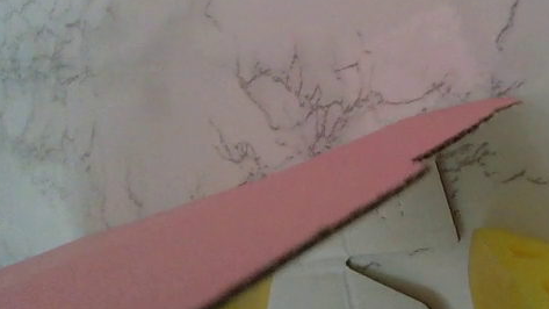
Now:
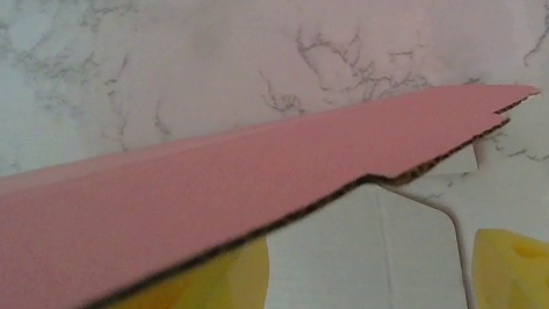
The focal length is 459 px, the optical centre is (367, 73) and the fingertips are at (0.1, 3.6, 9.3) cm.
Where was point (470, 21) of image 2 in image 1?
[419, 6]
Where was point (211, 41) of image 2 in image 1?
[160, 93]
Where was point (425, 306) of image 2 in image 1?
out of view
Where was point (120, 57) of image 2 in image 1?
[88, 127]
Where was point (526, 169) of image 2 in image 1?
[531, 198]
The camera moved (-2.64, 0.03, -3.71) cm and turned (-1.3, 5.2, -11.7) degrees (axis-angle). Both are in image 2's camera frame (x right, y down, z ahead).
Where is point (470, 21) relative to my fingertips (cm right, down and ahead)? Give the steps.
Same point in image 1: (419, 6)
Lens distortion: small
Corrected for the turn = (419, 6) rotated by (1.3, -5.2, 11.7) degrees = (391, 4)
Parallax in x = 391 − 470 = -79 px
Pixels from centre = 391 − 367 = 24 px
Depth = (focal length × move right − pixels from centre × move ahead) ÷ parallax = (459 × (-2.64) − 24 × (-3.71)) ÷ (-79) = (-1211.76 − (-89.04)) ÷ (-79) = -1122.72 ÷ (-79) = 14.2 cm
Right of the camera = (x − centre x) × depth ÷ focal length = (470 − 367) × 14.2 ÷ 459 = 3.2 cm
Down from the camera = (y − centre y) × depth ÷ focal length = (21 − 73) × 14.2 ÷ 459 = -1.6 cm
Offset = (right, down, depth) − fingertips = (3.2, -1.6, 14.2) − (0.1, 3.6, 9.3) = (3.1, -5.2, 4.9) cm
Is that point where the fingertips would close? no
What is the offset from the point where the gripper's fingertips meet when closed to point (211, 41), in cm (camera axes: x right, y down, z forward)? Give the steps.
Same point in image 1: (160, 93)
Lens distortion: small
Corrected for the turn = (160, 93) rotated by (1.3, -5.2, 11.7) degrees = (109, 35)
Parallax in x = 109 − 211 = -102 px
Pixels from centre = 109 − 367 = -258 px
Depth = (focal length × move right − pixels from centre × move ahead) ÷ parallax = (459 × (-2.64) − (-258) × (-3.71)) ÷ (-102) = (-1211.76 − 957.18) ÷ (-102) = -2168.94 ÷ (-102) = 21.3 cm
Right of the camera = (x − centre x) × depth ÷ focal length = (211 − 367) × 21.3 ÷ 459 = -7.2 cm
Down from the camera = (y − centre y) × depth ÷ focal length = (41 − 73) × 21.3 ÷ 459 = -1.5 cm
Offset = (right, down, depth) − fingertips = (-7.2, -1.5, 21.3) − (0.1, 3.6, 9.3) = (-7.3, -5.1, 12.0) cm
Is that point where the fingertips would close? no
